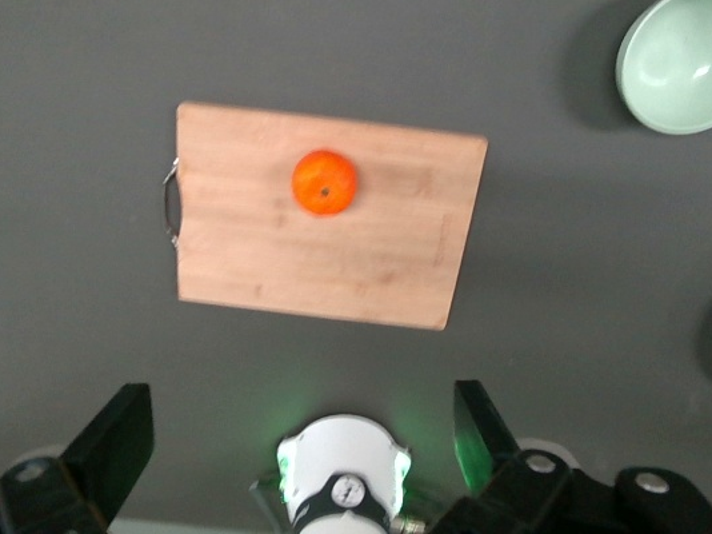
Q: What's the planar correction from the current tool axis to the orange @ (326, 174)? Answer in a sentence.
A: Shift 0.1 cm left and 7.6 cm up.
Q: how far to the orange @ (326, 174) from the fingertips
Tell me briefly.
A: About 36.3 cm.
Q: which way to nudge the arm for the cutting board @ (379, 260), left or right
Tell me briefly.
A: Right, as far as I can tell.
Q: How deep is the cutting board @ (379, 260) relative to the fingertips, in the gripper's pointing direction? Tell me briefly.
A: Looks like 43.9 cm.
